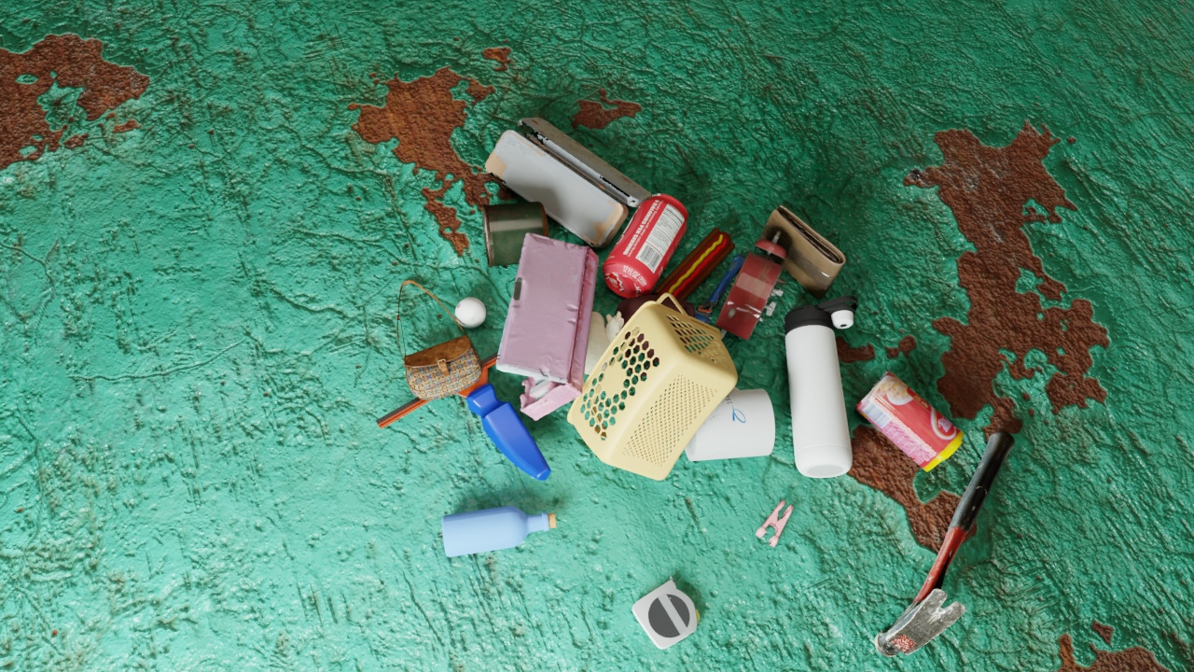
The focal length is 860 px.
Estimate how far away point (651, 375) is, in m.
0.950
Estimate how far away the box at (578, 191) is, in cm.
123.3
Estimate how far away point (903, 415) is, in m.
1.056
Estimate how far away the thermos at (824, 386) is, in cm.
109.7
